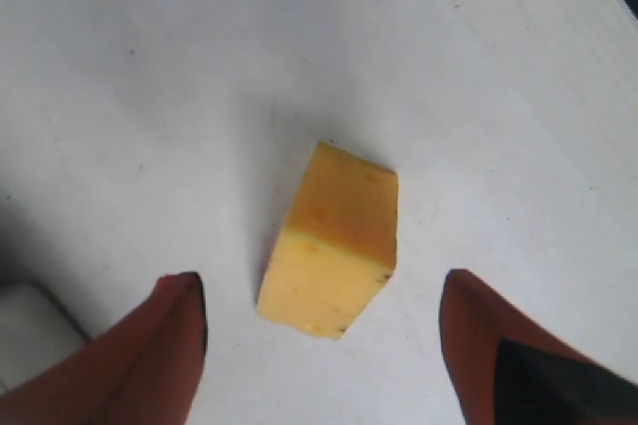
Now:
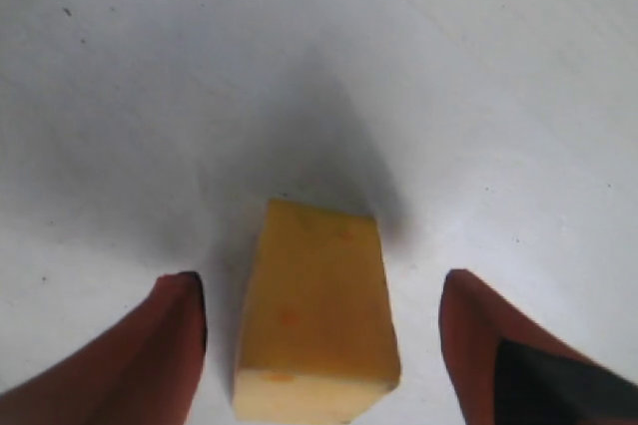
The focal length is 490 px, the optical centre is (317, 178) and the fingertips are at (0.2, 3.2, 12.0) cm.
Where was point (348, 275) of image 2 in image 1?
[370, 201]
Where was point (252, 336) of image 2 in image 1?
[293, 216]
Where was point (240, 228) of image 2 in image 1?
[292, 160]
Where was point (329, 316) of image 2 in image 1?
[351, 220]
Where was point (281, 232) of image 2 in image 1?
[324, 164]
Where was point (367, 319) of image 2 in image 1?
[378, 229]
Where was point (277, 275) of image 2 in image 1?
[317, 188]
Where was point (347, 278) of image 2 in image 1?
[369, 202]
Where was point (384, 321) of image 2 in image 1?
[391, 234]
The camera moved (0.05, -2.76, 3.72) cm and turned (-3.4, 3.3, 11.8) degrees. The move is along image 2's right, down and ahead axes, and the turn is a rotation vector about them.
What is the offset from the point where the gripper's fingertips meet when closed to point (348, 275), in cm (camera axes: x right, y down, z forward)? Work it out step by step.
In image 1: (370, 201)
Lens distortion: small
Corrected for the turn = (370, 201) rotated by (3.4, -3.3, -11.8) degrees = (342, 164)
Disparity in y = 164 - 275 = -111 px
Pixels from centre = 164 - 178 = -14 px
Depth = (focal length * move down - pixels from centre * move ahead) / disparity = (490 * (-2.76) - (-14) * 3.72) / (-111) = (-1352.4 - (-52.08)) / (-111) = -1300.32 / (-111) = 11.7 cm
Right of the camera = (x - centre x) * depth / focal length = (348 - 317) * 11.7 / 490 = 0.7 cm
Down from the camera = (y - centre y) * depth / focal length = (275 - 178) * 11.7 / 490 = 2.3 cm
From the fingertips = (right, down, depth) - fingertips = (0.7, 2.3, 11.7) - (0.2, 3.2, 12.0) = (0.5, -0.9, -0.3) cm
Between the fingers? yes
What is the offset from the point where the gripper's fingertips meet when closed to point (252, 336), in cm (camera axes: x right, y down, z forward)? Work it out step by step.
In image 1: (293, 216)
Lens distortion: small
Corrected for the turn = (293, 216) rotated by (3.4, -3.3, -11.8) degrees = (270, 194)
Disparity in y = 194 - 336 = -142 px
Pixels from centre = 194 - 178 = 16 px
Depth = (focal length * move down - pixels from centre * move ahead) / disparity = (490 * (-2.76) - 16 * 3.72) / (-142) = (-1352.4 - 59.52) / (-142) = -1411.92 / (-142) = 9.9 cm
Right of the camera = (x - centre x) * depth / focal length = (252 - 317) * 9.9 / 490 = -1.3 cm
Down from the camera = (y - centre y) * depth / focal length = (336 - 178) * 9.9 / 490 = 3.2 cm
From the fingertips = (right, down, depth) - fingertips = (-1.3, 3.2, 9.9) - (0.2, 3.2, 12.0) = (-1.5, 0.0, -2.1) cm
Between the fingers? yes
